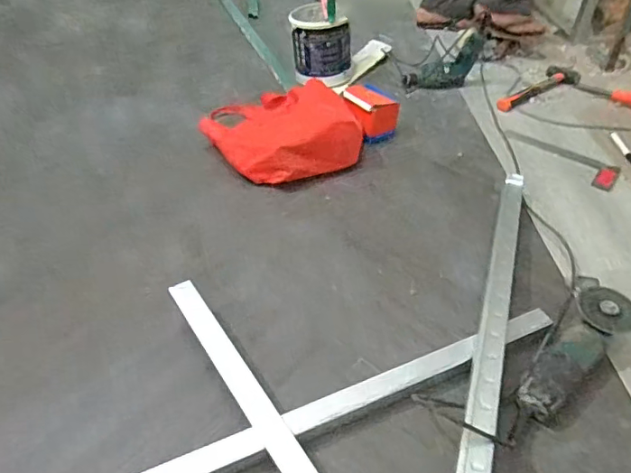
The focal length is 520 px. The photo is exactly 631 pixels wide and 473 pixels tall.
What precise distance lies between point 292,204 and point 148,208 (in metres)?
0.302

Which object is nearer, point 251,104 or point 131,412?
point 131,412

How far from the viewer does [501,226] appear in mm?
1071

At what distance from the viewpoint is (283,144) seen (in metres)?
1.162

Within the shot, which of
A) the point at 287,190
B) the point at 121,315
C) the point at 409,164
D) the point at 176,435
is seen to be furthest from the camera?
the point at 409,164

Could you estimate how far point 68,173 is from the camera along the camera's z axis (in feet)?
3.854

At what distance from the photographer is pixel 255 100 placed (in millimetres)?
1414

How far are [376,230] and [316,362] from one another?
0.343 metres

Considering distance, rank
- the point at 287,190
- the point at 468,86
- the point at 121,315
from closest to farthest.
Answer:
the point at 121,315, the point at 287,190, the point at 468,86

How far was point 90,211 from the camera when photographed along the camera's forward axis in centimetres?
107.4

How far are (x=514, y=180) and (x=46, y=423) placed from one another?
1.023 m

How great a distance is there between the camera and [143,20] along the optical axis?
1.842 m

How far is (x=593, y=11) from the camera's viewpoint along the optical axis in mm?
1803

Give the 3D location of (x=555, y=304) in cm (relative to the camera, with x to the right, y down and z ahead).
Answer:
(44.9, 12.8, 97.7)

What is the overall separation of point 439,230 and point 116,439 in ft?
2.380

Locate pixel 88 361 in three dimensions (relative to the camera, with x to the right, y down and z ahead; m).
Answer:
(-0.357, 0.197, 0.821)

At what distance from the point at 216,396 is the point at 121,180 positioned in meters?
0.581

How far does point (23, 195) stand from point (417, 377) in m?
0.900

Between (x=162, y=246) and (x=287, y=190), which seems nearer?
(x=162, y=246)

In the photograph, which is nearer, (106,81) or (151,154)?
(151,154)

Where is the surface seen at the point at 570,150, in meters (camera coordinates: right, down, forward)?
(0.665, -0.224, 1.358)

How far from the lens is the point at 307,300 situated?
946mm

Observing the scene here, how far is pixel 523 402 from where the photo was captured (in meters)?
0.776
